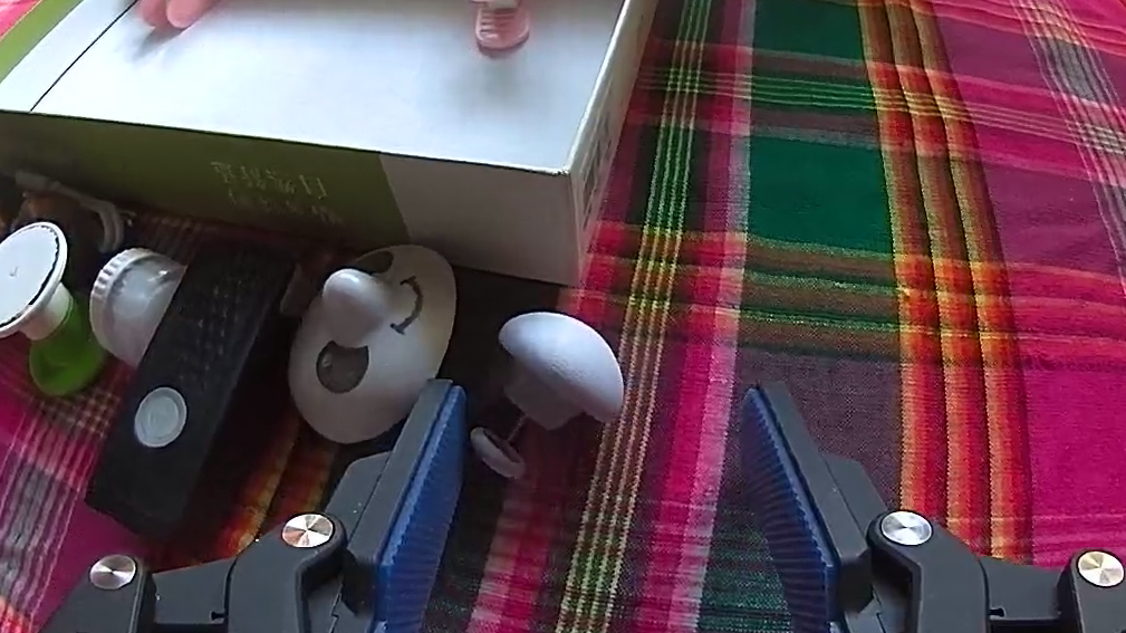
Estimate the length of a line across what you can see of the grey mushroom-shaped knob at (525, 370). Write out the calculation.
Physical size ≈ 2.0 cm
Endpoints: (501, 329), (559, 426)
Size in pixels = √((559 − 501)² + (426 − 329)²) = 113 px
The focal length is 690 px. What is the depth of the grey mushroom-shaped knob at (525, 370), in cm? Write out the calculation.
Depth = focal length × physical size ÷ size in pixels = 690 × 2.0 ÷ 113 = 12.2 cm
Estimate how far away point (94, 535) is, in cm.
11.0
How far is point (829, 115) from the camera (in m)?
0.182
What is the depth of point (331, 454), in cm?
12.6
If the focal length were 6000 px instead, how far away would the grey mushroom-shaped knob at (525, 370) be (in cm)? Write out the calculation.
Depth = focal length × physical size ÷ size in pixels = 6000 × 2.0 ÷ 113 = 106.2 cm
